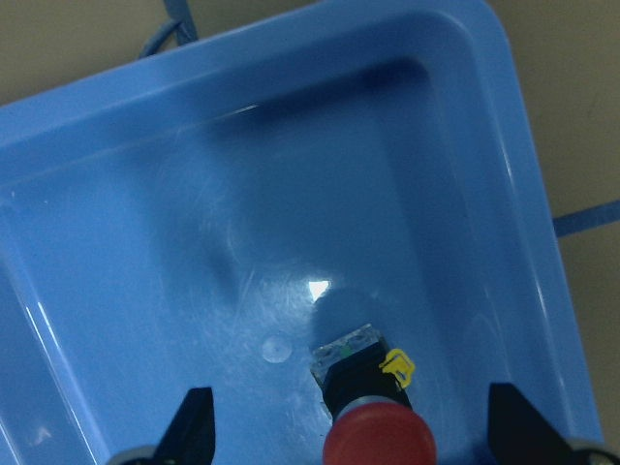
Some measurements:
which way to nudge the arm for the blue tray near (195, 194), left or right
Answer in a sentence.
In this image, the blue tray near (195, 194) sits on the gripper's left.
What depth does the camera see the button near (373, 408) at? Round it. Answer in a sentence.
The button near (373, 408) is at a depth of 15 cm.
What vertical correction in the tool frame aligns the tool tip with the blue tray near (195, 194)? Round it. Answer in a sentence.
For the arm to point straight at the blue tray near (195, 194), its up/down shift in the gripper's own frame is 7 cm up.
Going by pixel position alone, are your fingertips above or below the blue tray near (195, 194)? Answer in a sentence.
The fingertips appear below the blue tray near (195, 194) in the picture.
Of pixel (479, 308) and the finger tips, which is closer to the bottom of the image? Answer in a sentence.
The finger tips are nearer the bottom of the image than pixel (479, 308).
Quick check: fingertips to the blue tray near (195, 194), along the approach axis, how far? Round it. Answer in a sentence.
In the pointing direction, the distance still to close between the jaws and the blue tray near (195, 194) is 5 cm.
